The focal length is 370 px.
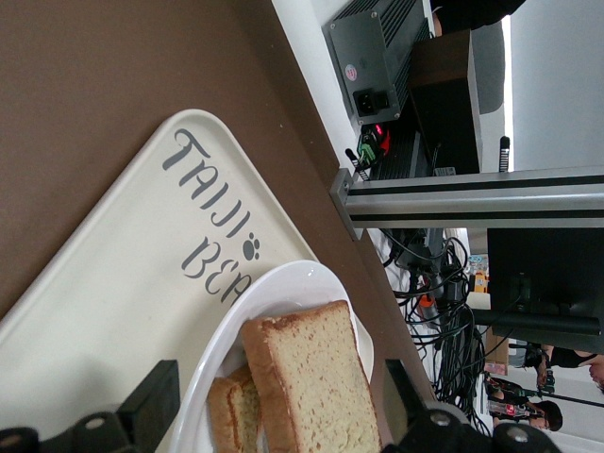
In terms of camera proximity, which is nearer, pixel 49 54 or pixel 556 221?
pixel 49 54

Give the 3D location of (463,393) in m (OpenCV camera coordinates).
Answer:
(0.468, 0.479, 1.072)

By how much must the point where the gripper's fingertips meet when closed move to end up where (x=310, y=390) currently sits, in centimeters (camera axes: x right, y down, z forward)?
(1.4, 3.7, 6.3)

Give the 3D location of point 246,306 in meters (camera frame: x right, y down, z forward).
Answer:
(-0.034, 0.044, 0.216)

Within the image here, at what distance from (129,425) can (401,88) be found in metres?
0.421

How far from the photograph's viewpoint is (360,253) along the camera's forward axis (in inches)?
17.56

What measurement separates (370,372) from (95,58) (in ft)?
1.341

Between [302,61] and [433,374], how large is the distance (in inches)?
29.90

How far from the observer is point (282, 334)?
0.723ft

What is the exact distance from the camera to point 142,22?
19.0cm

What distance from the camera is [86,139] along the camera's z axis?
164 millimetres

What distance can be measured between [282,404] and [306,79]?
0.901ft

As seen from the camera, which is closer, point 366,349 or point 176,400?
point 176,400

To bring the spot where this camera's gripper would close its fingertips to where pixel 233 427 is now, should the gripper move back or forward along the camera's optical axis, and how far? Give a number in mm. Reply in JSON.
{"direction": "forward", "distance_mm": 50}

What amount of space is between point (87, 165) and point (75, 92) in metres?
0.032

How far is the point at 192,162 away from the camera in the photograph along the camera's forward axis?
21.6cm

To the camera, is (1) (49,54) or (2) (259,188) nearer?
(1) (49,54)

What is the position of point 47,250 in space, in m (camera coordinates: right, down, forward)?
(-0.107, 0.008, 0.150)

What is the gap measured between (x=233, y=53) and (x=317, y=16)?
155 millimetres

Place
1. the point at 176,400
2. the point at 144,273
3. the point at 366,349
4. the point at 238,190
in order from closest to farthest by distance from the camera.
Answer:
the point at 176,400 → the point at 144,273 → the point at 238,190 → the point at 366,349

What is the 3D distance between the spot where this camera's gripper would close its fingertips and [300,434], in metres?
0.070

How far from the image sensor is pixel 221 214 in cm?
23.6

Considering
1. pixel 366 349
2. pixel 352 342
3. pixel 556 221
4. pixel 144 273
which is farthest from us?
pixel 366 349

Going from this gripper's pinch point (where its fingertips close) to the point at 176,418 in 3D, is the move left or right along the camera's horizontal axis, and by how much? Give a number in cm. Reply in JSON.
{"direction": "left", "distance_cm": 5.5}

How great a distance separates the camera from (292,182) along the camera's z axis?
0.316 metres

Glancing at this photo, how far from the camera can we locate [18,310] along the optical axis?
0.138m

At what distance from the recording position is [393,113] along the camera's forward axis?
1.376 feet
